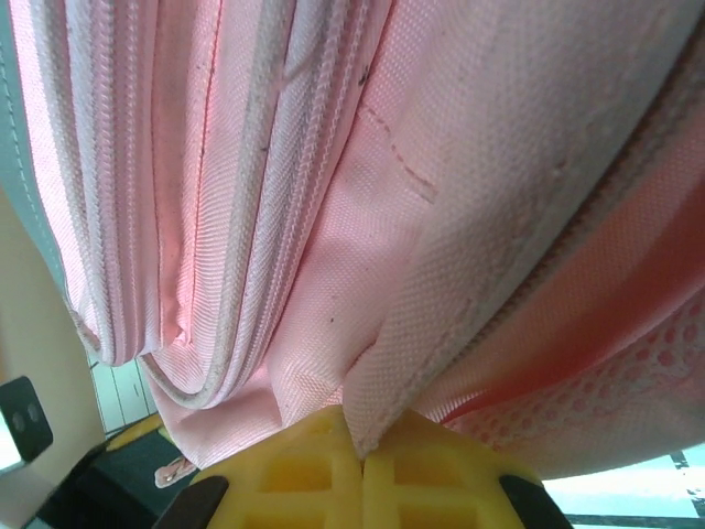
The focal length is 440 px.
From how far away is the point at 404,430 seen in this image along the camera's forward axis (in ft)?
0.250

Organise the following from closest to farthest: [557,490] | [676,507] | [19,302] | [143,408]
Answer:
[676,507]
[557,490]
[143,408]
[19,302]

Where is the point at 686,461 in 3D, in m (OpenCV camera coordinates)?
(0.113, 0.065, 0.146)

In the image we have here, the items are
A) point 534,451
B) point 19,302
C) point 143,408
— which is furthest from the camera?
point 19,302

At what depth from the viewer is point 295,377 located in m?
0.102

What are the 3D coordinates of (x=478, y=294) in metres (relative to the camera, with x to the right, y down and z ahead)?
(0.018, 0.004, 0.064)

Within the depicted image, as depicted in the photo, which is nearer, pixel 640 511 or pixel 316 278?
pixel 316 278

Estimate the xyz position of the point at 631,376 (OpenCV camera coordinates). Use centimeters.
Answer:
(5.1, 1.9, 7.8)

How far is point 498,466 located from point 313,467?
29mm

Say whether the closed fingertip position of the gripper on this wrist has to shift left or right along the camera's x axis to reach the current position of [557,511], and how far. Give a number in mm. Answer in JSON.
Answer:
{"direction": "right", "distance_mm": 24}

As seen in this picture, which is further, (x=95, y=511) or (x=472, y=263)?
(x=95, y=511)

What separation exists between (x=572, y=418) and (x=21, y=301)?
0.815m

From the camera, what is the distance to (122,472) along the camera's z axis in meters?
0.216

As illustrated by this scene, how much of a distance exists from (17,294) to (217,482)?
0.793m

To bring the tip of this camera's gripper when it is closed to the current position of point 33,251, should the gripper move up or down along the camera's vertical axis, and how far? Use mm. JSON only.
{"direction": "up", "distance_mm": 63}

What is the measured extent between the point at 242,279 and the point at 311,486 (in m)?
0.044

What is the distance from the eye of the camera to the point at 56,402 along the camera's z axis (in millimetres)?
652

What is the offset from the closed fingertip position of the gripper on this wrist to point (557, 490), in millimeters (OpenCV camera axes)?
(83, 57, 84)

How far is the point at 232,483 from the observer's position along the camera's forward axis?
0.061 meters

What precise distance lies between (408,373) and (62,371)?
0.767 metres

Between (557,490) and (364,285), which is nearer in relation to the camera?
(364,285)

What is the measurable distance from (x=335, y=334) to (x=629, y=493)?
14.3 centimetres

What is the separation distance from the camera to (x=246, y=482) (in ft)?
0.203

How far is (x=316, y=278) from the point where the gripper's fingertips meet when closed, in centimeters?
3.4

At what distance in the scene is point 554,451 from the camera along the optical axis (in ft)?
0.275

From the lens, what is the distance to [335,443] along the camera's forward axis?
7.2cm

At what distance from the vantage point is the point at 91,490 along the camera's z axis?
214mm
